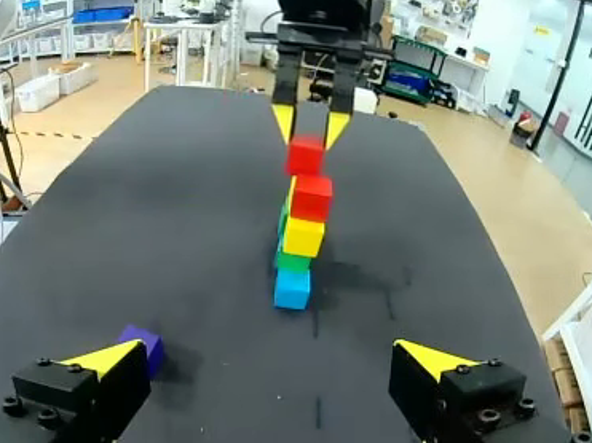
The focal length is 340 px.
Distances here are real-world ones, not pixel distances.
Next, the distance between the spot at 112,176 and the spot at 565,206. 363.6 cm
Looking at this photo, what's the depth of the spot at 96,153? 47.2 cm
Would you say the spot at 466,303 or the spot at 313,24 is farther from the camera? The spot at 466,303
How far does the spot at 206,8 sit from the spot at 466,303? 226.5 cm
The spot at 206,8 — depth? 185.6 cm
Give me the range from the camera to the spot at 112,176. 43.5 cm
Could you estimate how far the spot at 565,206 is from the camera? 256.0 cm
